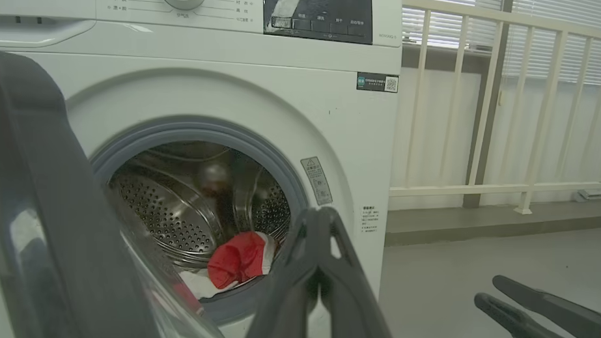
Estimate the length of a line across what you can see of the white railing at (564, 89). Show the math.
Real size ≈ 90.0 cm
Opposite edges: (552, 190), (573, 24)
Size in pixels = sqrt((573 - 552)^2 + (190 - 24)^2) = 167 px
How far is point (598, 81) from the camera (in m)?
1.76
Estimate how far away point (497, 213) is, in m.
1.81
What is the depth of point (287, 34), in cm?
42.0
